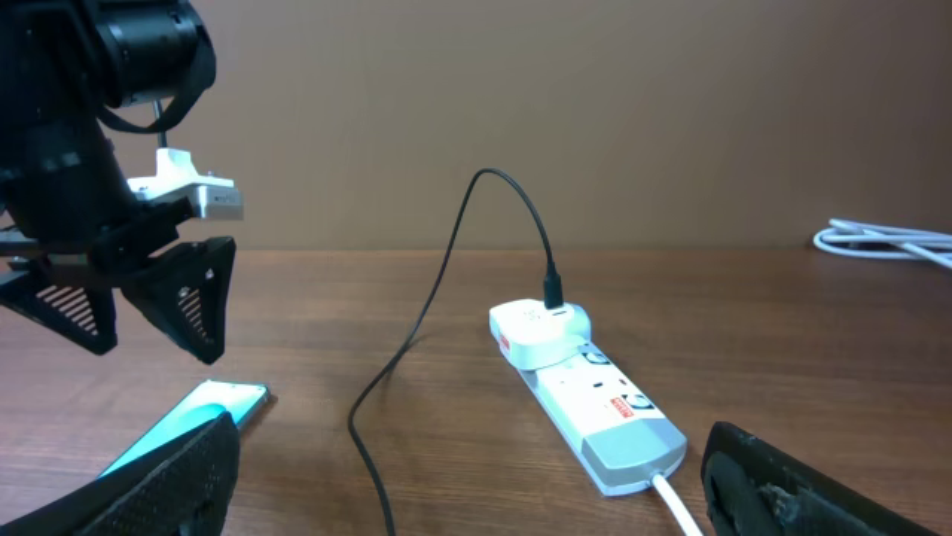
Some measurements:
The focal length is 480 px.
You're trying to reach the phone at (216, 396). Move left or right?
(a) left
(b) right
(a)

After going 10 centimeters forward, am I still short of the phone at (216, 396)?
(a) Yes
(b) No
(a)

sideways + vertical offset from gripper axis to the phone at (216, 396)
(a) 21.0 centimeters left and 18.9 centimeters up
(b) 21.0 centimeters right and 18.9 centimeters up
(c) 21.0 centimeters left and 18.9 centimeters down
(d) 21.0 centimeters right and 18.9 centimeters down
(c)

